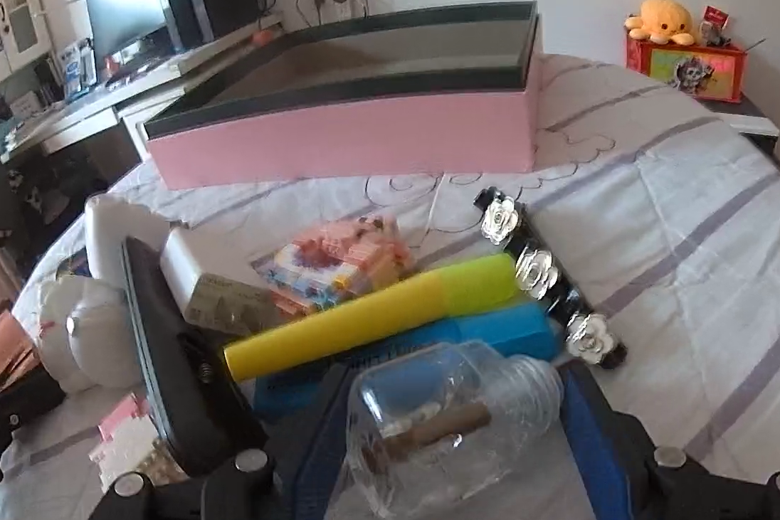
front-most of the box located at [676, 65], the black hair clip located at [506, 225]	black hair clip
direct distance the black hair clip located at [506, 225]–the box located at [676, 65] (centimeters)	112.5
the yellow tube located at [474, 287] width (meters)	0.015
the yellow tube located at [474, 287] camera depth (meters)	0.149
